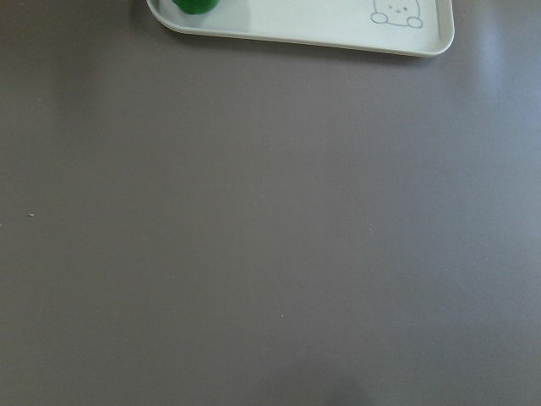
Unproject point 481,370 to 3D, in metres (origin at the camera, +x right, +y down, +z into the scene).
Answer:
(0.204, 0.159, 0.379)

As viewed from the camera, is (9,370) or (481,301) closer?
(9,370)

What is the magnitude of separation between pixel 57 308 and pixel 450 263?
0.349 meters

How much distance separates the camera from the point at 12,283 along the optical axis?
0.292 metres

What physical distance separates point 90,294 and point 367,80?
31.5 centimetres

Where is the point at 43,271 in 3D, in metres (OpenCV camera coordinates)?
(-0.173, 0.050, 0.298)

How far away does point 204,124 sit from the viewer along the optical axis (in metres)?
0.343

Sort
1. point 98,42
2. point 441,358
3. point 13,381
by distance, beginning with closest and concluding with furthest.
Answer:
1. point 13,381
2. point 98,42
3. point 441,358

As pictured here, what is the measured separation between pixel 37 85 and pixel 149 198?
0.412ft

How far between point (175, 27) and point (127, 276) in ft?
0.699

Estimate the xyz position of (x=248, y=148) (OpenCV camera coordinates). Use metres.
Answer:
(-0.020, -0.051, 0.350)

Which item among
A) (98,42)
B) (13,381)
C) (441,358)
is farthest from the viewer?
(441,358)

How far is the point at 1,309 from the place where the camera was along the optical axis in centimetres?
28.8

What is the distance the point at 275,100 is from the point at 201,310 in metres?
0.197

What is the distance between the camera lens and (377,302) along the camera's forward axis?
36.2 cm

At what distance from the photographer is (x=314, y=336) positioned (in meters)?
0.343

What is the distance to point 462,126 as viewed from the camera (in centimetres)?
40.9

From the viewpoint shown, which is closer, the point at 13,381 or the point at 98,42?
the point at 13,381

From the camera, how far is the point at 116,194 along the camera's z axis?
31.8cm

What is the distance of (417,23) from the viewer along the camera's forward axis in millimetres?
410

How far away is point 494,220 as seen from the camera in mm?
404

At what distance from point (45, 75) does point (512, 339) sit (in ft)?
1.616

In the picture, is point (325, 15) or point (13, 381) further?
point (325, 15)
